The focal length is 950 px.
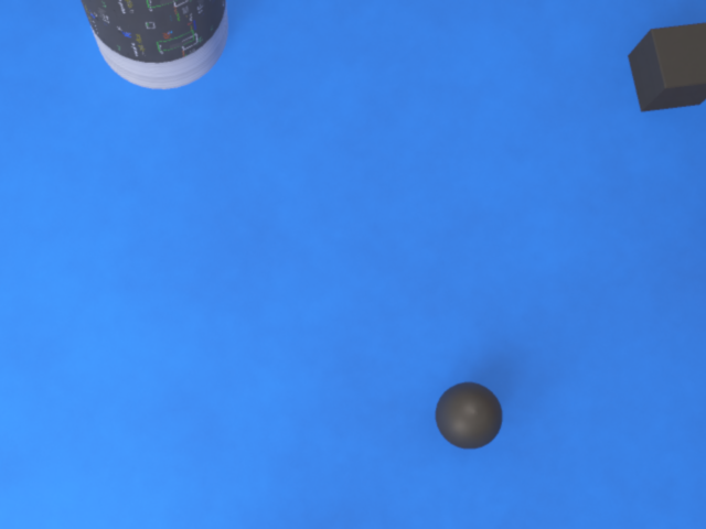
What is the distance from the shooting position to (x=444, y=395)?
0.57 m

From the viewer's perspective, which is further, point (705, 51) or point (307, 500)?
point (705, 51)

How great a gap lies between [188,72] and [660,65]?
30.0 cm

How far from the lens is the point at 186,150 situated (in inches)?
24.10

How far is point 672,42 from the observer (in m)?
0.61

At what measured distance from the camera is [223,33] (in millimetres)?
611

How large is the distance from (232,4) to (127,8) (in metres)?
0.14

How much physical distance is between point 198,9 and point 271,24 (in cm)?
10.3

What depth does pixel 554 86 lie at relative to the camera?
0.65 meters

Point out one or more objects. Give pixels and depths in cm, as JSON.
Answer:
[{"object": "cube", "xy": [676, 66], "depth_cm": 61.1}, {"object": "ball", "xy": [469, 416], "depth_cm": 55.1}]

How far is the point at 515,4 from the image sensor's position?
65.6 centimetres

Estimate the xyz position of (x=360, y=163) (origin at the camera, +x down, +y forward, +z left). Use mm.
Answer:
(-66, 621, -5)

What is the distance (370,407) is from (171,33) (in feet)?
0.83

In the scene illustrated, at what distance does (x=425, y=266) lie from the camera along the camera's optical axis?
1.999ft

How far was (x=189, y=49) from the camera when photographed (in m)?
0.58

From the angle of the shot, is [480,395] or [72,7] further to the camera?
[72,7]

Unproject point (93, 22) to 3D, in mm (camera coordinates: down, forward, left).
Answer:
(-145, 562, 155)
